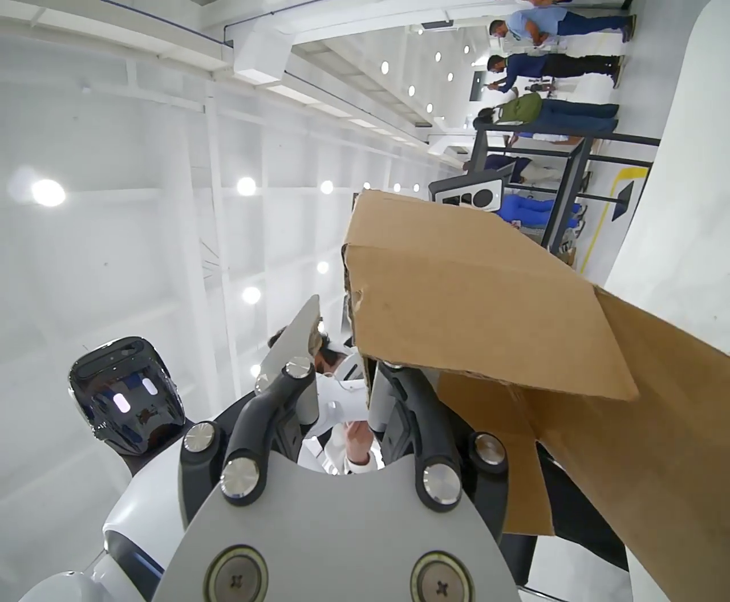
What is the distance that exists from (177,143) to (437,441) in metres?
3.761

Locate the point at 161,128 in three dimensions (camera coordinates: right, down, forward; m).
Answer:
(-1.937, -1.784, 2.820)

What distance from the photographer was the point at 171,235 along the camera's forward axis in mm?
3192

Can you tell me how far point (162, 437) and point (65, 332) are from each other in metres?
3.387

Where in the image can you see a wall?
(114,273)

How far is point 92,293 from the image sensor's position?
2.852 m

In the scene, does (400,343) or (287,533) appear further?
(400,343)

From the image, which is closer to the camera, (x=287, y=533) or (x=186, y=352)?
(x=287, y=533)

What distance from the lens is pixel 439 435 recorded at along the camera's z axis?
0.217ft

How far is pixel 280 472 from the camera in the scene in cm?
6.1

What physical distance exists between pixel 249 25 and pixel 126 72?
1.298 metres

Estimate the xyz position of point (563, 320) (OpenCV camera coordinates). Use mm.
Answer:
(74, 8, 88)

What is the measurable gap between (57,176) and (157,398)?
3.248m

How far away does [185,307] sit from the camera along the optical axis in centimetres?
349.0

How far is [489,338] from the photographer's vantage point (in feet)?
0.267

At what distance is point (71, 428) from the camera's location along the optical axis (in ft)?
9.254

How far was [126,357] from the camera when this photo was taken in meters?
0.499

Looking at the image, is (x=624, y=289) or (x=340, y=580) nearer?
(x=340, y=580)
